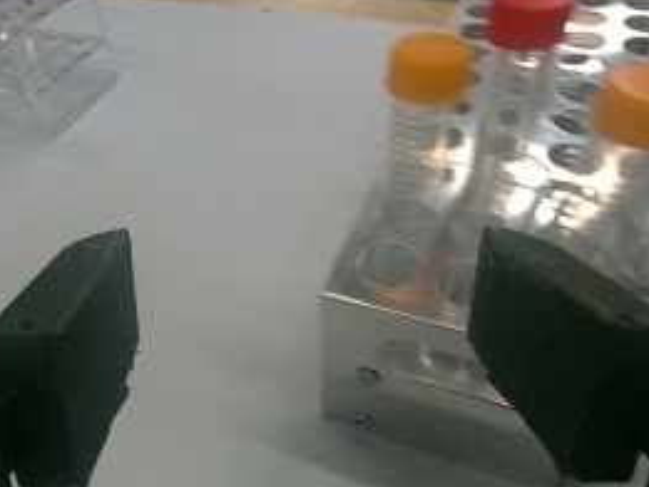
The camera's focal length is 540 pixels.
Input: Which direction, right or left, gets the red cap seen at (530, 6) over to the orange cap seen at (431, 55)?
Output: left
Input: Is the orange cap seen at (431, 55) narrow enough for the fingers, given they open to 4 centimeters? Return a boolean.
Output: true
